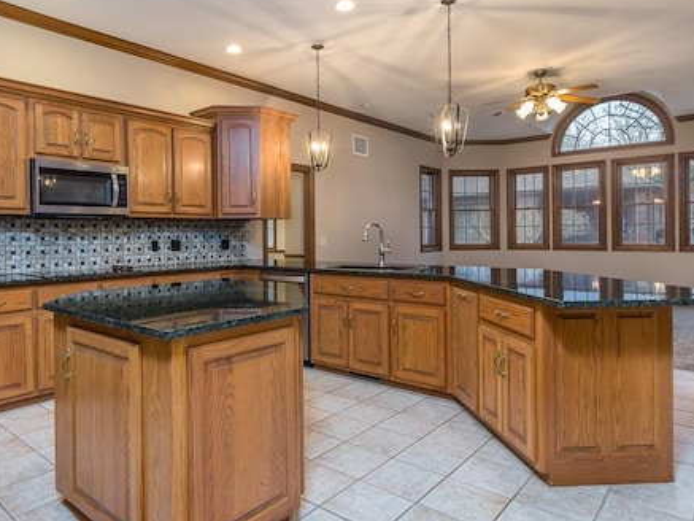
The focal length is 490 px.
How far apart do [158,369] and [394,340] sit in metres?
2.44

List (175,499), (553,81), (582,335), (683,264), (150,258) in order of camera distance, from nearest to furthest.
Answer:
(175,499), (582,335), (150,258), (553,81), (683,264)

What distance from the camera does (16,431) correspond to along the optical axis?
2812 mm

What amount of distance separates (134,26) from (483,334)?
3.53m

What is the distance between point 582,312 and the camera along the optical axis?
2421 mm

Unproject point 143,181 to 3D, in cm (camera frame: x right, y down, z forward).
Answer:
(-175, -68, 405)

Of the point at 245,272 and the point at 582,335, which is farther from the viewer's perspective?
the point at 245,272

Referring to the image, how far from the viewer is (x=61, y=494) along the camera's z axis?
6.79 feet

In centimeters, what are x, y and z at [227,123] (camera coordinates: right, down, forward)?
(-117, -135, 467)

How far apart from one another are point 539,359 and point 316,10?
2.94m

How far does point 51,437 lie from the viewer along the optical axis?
8.97 ft

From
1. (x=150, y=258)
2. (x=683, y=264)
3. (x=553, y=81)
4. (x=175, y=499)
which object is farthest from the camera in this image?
(x=683, y=264)

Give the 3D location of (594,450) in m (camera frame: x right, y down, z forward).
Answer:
(1.14, 0.88, 2.47)

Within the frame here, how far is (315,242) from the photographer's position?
20.2 feet

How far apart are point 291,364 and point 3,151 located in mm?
2683

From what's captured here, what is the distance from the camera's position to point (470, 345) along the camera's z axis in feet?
10.5

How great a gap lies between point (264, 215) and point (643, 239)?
6.26m

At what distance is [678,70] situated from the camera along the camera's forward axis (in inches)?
224

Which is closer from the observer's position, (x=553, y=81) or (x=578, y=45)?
(x=578, y=45)

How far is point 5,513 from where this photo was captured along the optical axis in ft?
6.53

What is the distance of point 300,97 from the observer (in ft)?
19.5

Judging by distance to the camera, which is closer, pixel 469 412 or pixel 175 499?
pixel 175 499

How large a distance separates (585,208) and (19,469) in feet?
27.7
